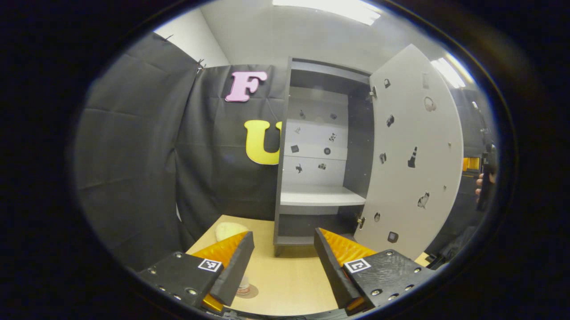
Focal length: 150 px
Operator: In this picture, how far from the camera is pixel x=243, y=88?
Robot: about 33.1 inches
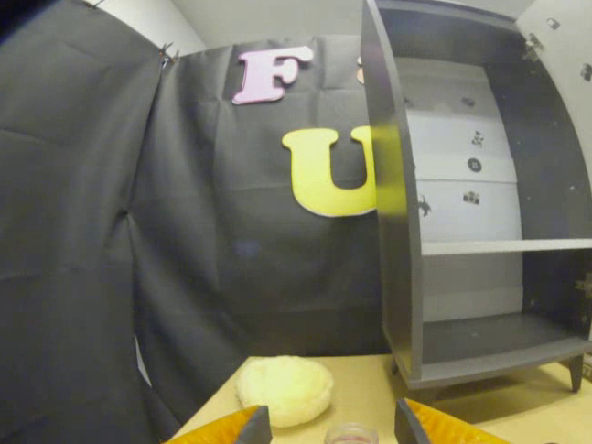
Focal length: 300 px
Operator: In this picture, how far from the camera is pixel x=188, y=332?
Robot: about 28.5 inches
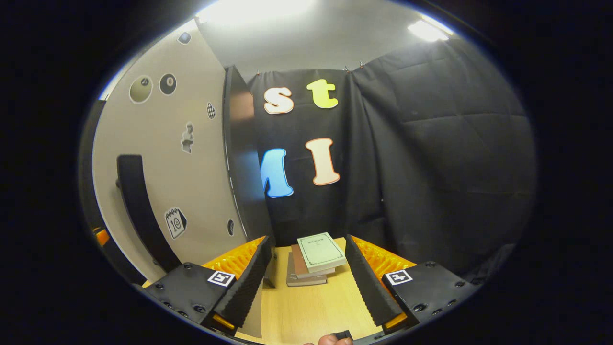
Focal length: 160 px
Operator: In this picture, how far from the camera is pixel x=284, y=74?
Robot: about 33.4 inches
